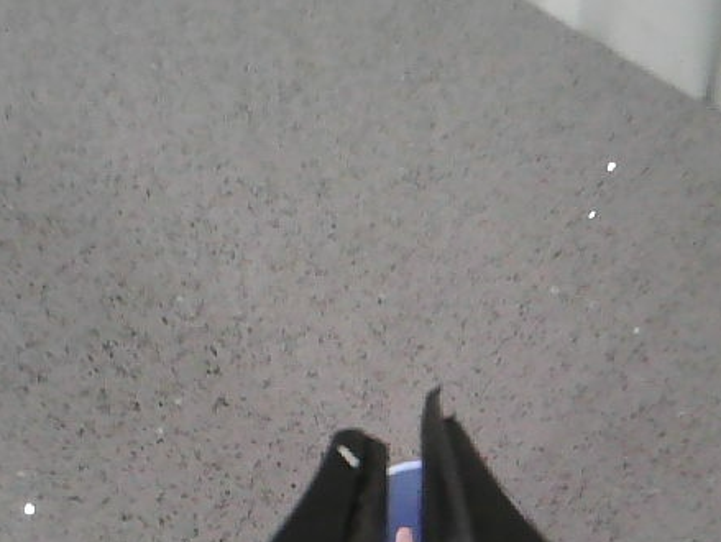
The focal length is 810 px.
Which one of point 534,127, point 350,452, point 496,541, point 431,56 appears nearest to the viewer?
point 496,541

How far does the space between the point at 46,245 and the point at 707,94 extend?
1.517 ft

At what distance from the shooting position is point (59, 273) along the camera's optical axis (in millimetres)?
486

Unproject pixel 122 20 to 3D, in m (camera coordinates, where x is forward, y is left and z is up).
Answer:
(0.623, 0.181, 0.190)

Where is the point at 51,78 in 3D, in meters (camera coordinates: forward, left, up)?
(0.583, 0.218, 0.137)

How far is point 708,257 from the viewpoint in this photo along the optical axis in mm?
502

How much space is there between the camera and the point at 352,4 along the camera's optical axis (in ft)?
2.11

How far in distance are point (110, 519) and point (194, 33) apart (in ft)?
1.21

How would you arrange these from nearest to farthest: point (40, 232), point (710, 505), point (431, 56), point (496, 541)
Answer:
point (496, 541), point (710, 505), point (40, 232), point (431, 56)

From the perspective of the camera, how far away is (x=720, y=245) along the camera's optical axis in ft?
1.67

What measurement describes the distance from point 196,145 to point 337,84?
0.11m

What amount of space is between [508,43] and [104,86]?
0.984 feet

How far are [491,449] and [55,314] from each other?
0.26 meters

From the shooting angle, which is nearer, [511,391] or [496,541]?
[496,541]

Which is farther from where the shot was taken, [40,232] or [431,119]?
[431,119]

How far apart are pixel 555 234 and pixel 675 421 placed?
137mm

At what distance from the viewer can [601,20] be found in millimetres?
609

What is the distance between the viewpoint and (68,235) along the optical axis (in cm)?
50.2

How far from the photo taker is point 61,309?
472mm

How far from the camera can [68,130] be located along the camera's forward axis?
554mm

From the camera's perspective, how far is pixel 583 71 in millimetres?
601

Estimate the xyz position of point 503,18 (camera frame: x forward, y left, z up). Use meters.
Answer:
(0.636, -0.113, 0.199)

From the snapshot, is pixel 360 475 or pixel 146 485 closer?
pixel 360 475
